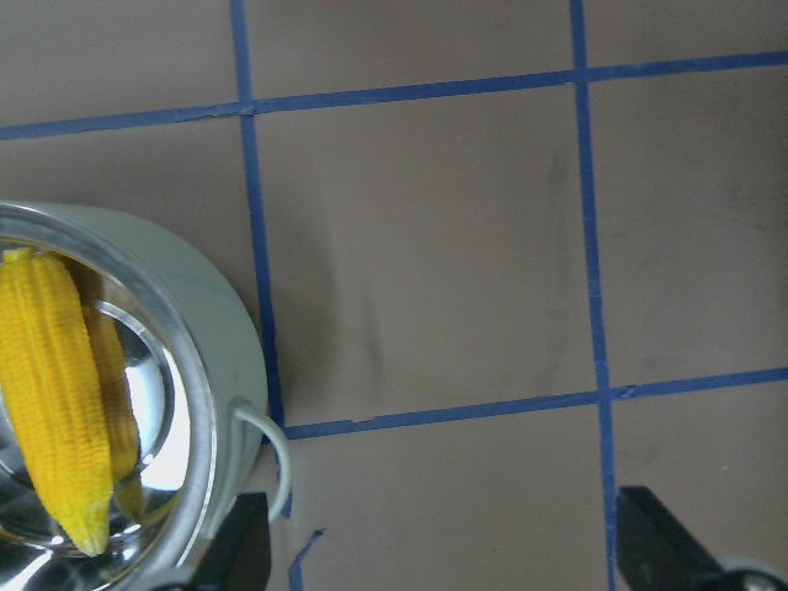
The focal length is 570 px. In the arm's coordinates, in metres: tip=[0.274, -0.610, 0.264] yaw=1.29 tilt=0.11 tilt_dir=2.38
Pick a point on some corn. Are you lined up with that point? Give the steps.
Corn: at (51, 387)
Going straight down, the gripper lands at: (398, 374)
Gap right in the image ≈ -0.199 m
Gap up in the image ≈ 0.011 m, after correcting for the viewing angle (in raw pixels, the point is below the landing spot)
Image right, in the arm's axes = (cos(yaw), sin(yaw)) = (cos(1.29), sin(1.29)) = (0.277, 0.961)
Image up, in the arm's axes = (-sin(yaw), cos(yaw)) = (-0.961, 0.277)
Move = gap right × image right + gap up × image up = -0.199 × (0.277, 0.961) + 0.011 × (-0.961, 0.277) = (-0.066, -0.188) m
Target = tip + move = (0.274, -0.610) + (-0.066, -0.188) = (0.208, -0.798) m
Length of the move = √((-0.066)² + (-0.188)²) = 0.199 m
Lined up (within 0.02 m)? 0.199 ≥ 0.02, so no
